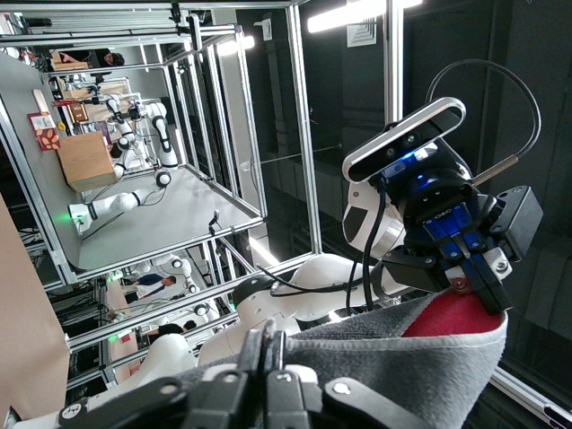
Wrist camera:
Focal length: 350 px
Now determine: the surface at x=151, y=377 or the surface at x=392, y=138, which is farther from the camera?
a: the surface at x=392, y=138
b: the surface at x=151, y=377

b

Tell me: the surface at x=197, y=243 or the surface at x=110, y=175, which is nearer the camera?
a: the surface at x=110, y=175
b: the surface at x=197, y=243

b

In this picture, how far from the camera is the surface at x=313, y=410?
a: 3 inches
b: 4 inches

b

